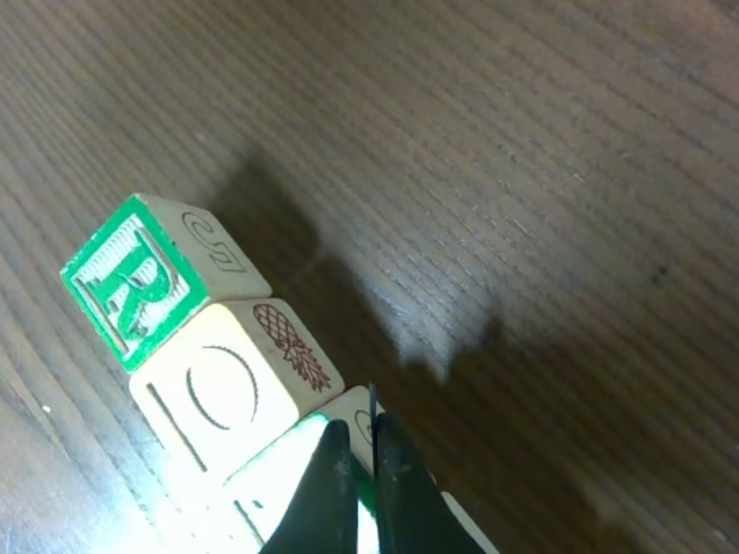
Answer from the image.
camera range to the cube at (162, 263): 112 millimetres
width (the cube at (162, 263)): 38 millimetres
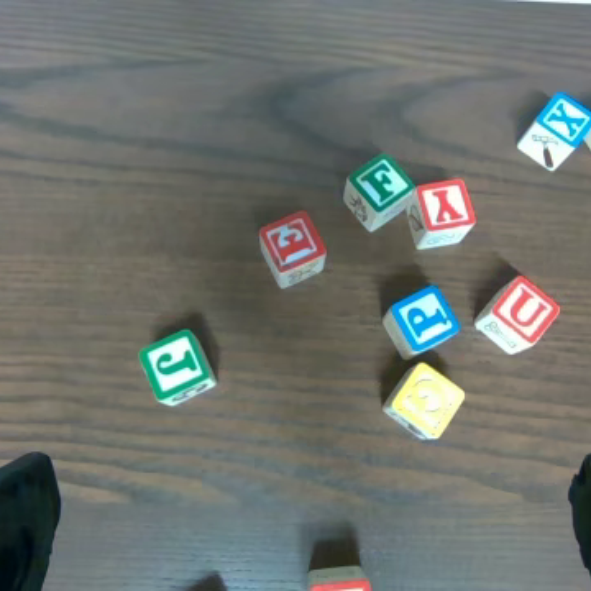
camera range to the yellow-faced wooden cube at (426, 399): 283 millimetres
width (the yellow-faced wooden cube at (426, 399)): 32 millimetres
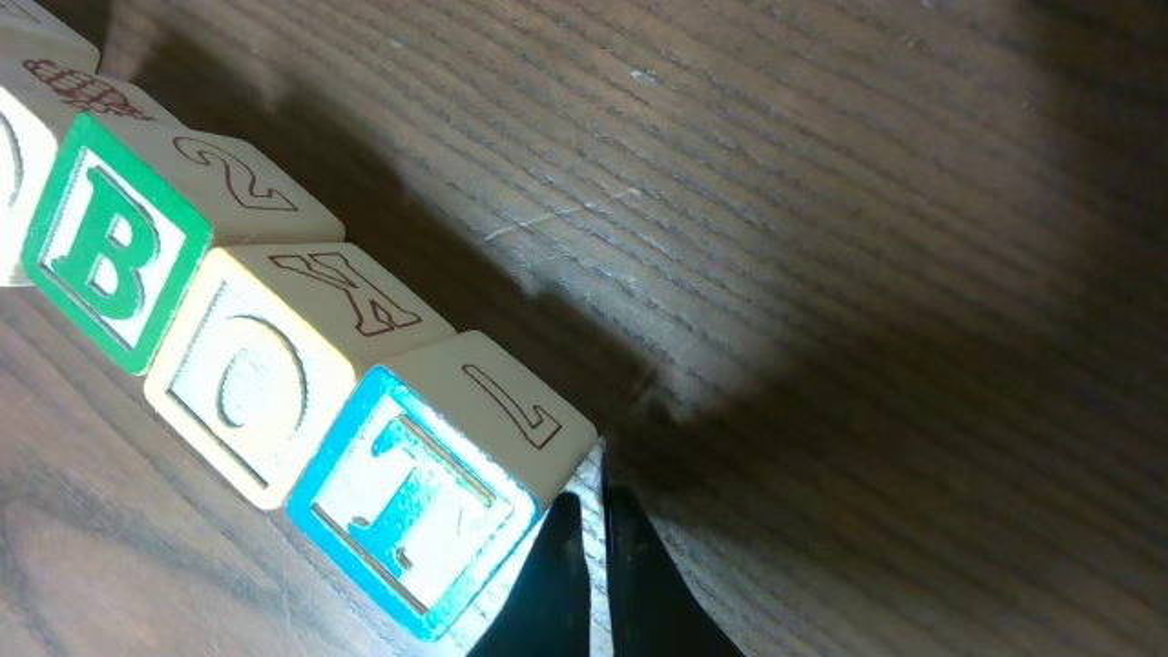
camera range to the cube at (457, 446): 78 millimetres
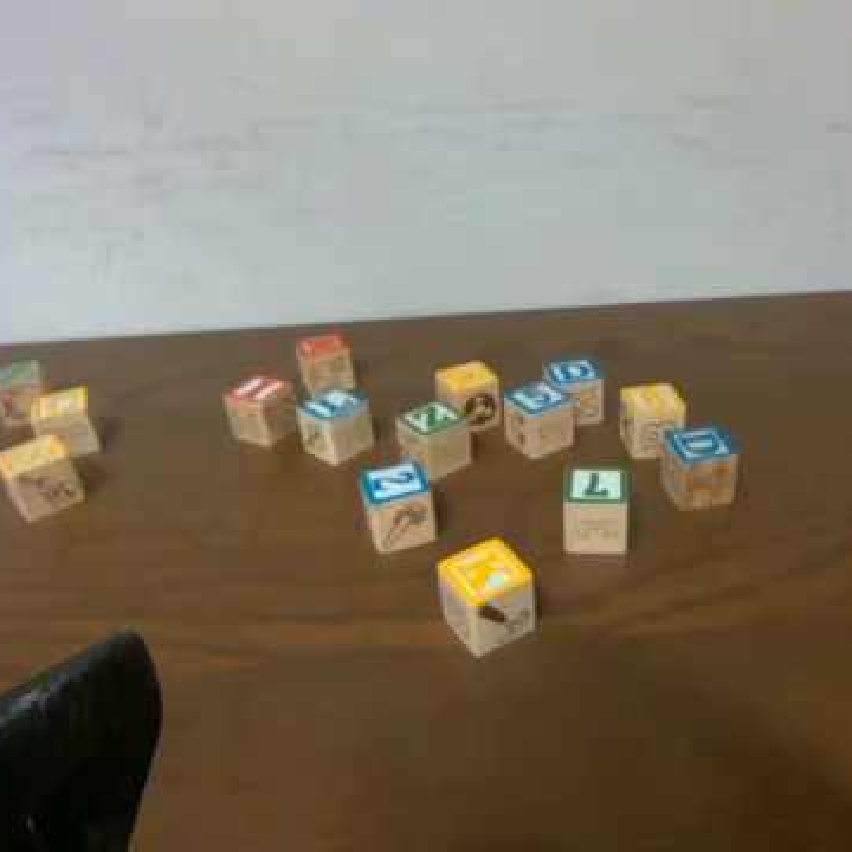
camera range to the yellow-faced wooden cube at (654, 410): 426 millimetres
